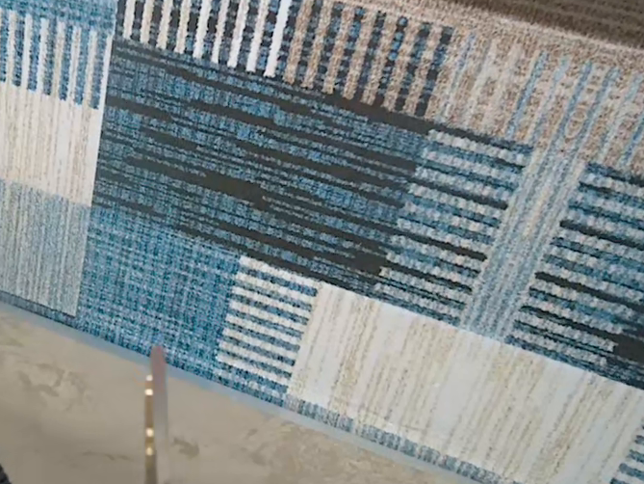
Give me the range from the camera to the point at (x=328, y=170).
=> 52.2 centimeters
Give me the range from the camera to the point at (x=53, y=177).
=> 54.6 centimeters
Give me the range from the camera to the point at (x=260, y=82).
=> 49.9 centimeters
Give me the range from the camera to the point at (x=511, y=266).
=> 53.7 centimeters
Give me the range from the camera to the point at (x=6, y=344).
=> 51.7 centimeters
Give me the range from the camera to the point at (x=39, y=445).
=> 44.5 centimeters
